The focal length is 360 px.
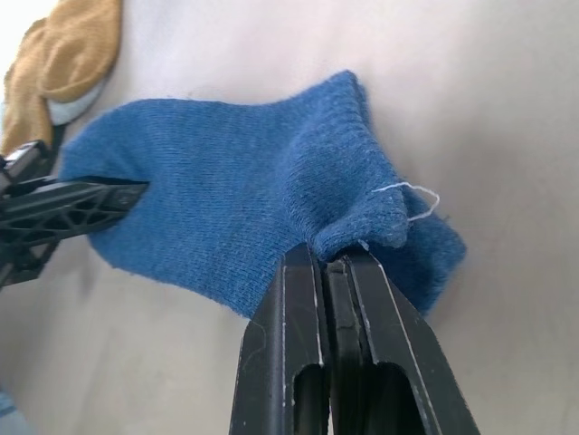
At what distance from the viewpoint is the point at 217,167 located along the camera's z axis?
0.143 meters

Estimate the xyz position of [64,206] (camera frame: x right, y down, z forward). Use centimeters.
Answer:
(-10.6, -0.5, 16.8)

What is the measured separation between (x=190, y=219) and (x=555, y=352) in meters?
0.126

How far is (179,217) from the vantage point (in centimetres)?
14.8

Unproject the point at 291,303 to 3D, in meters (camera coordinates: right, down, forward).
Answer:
(0.001, 0.016, 0.066)

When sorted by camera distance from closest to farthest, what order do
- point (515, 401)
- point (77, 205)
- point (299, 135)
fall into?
point (515, 401)
point (299, 135)
point (77, 205)

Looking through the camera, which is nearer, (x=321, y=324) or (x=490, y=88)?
(x=321, y=324)

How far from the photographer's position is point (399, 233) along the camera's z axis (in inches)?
3.35

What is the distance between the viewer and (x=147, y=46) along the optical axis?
0.249 meters

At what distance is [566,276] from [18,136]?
0.357 m

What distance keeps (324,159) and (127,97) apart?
0.653ft

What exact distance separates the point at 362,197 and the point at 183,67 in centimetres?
17.1

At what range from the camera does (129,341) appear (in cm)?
18.2

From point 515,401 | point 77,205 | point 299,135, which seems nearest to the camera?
point 515,401

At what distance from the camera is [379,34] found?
146 mm

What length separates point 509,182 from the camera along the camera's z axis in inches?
4.21

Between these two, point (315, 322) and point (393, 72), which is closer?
point (315, 322)

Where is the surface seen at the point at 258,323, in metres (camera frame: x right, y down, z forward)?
(-0.005, 0.019, 0.064)

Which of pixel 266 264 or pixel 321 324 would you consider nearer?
pixel 321 324

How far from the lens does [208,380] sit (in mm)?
147

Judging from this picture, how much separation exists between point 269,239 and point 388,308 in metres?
0.058

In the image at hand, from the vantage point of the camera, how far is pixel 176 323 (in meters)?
0.166

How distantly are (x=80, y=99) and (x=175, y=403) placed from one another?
227 mm
